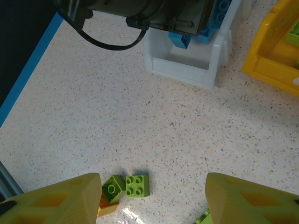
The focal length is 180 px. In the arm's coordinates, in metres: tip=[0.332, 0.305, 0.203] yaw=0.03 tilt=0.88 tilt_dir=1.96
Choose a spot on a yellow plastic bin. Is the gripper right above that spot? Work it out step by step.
Yellow plastic bin: at (271, 70)
Going straight down, the gripper lands at: (205, 180)
Offset right in the image ≈ 0.099 m
Offset up in the image ≈ 0.127 m
Image right, in the arm's axes = (cos(yaw), sin(yaw)) = (cos(0.03), sin(0.03)) = (1.000, 0.030)
Image up, in the arm's axes = (-sin(yaw), cos(yaw)) = (-0.030, 1.000)
Move = offset right × image right + offset up × image up = 0.099 × (1.000, 0.030) + 0.127 × (-0.030, 1.000) = (0.095, 0.130) m
Target = tip + move = (0.332, 0.305) + (0.095, 0.130) = (0.427, 0.435) m
Distance to move = √(0.095² + 0.130²) = 0.161 m
Lined up (within 0.02 m)? 0.161 ≥ 0.02, so no
